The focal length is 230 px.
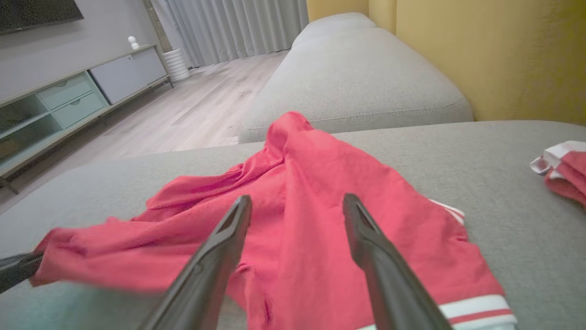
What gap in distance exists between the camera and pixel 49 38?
1.732 m

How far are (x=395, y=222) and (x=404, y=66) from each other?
22.94 inches

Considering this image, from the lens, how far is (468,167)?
0.260 meters

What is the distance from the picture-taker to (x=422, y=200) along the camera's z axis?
20.7 cm

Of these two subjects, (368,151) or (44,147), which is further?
(44,147)

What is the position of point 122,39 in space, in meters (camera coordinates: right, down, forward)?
(-1.863, -1.570, 2.360)

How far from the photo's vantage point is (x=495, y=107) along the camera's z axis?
446mm

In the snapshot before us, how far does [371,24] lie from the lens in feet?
4.393

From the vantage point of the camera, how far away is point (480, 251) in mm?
182

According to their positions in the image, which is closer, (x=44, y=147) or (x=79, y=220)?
(x=79, y=220)

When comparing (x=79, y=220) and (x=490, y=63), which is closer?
(x=79, y=220)

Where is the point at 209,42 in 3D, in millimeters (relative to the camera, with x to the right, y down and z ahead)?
(-1226, -2059, 3243)

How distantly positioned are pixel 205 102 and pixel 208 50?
1.953 metres

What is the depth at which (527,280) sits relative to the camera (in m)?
0.161

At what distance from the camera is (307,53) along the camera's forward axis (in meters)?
0.927

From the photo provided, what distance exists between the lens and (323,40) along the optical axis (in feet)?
3.548

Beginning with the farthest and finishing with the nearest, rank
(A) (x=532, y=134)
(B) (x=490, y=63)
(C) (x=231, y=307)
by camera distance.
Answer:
(B) (x=490, y=63) → (A) (x=532, y=134) → (C) (x=231, y=307)

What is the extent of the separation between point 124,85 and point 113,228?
2489 millimetres

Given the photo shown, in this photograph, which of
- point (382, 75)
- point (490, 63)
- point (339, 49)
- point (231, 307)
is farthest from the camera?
point (339, 49)

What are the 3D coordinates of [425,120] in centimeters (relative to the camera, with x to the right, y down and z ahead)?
(27.4, -13.1, 46.7)

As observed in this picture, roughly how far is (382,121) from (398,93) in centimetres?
8.1

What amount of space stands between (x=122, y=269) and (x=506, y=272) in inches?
12.50

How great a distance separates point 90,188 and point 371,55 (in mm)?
820
